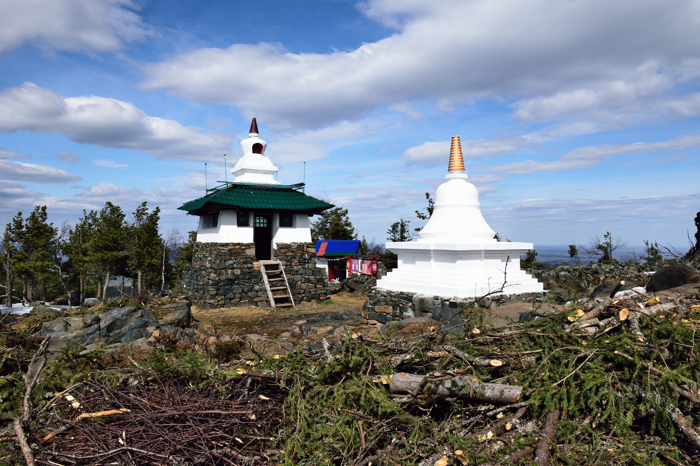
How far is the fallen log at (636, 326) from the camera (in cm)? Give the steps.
Opposite edges: (635, 311), (640, 341)
Real size ≈ 31.6 cm
Apparent size = √((640 − 635)² + (341 − 311)²) = 30 px
Focal length ≈ 400 px
Distance from the camera = focal length × real size / apparent size = 400 × 31.6 / 30 = 421.3 cm
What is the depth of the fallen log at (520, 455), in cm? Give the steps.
Opposite edges: (508, 461), (532, 447)
Real size ≈ 21.5 cm
Apparent size = √((532 − 508)² + (461 − 447)²) = 28 px
Distance from the camera = focal length × real size / apparent size = 400 × 21.5 / 28 = 307.1 cm
